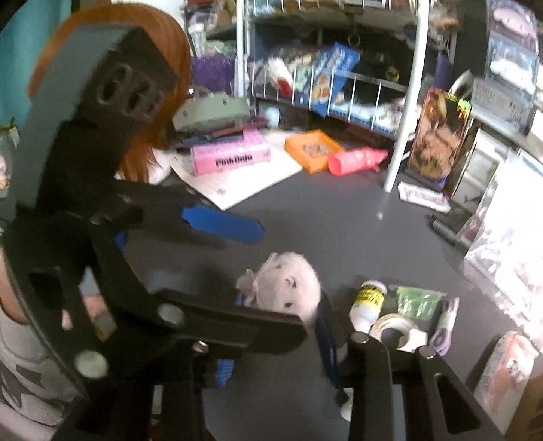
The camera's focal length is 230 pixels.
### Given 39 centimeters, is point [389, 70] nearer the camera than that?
Yes

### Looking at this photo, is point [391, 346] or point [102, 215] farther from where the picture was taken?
Point [391, 346]

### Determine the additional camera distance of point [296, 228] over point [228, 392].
~11.6 centimeters

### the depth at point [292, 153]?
~33.7 centimeters

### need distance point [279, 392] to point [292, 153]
~30.7 centimeters

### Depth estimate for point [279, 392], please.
~11.6 centimeters

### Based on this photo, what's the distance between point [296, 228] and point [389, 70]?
~23.9 centimeters

